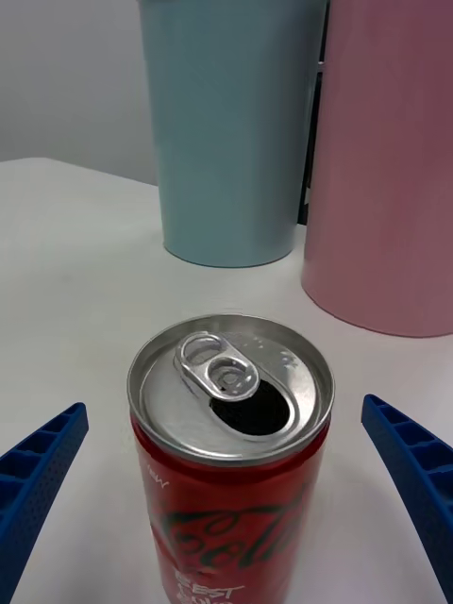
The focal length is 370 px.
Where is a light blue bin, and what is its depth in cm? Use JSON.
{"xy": [231, 106], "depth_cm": 29.0}
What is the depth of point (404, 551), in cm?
15.4
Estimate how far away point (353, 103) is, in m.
0.225
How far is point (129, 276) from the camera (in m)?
0.357
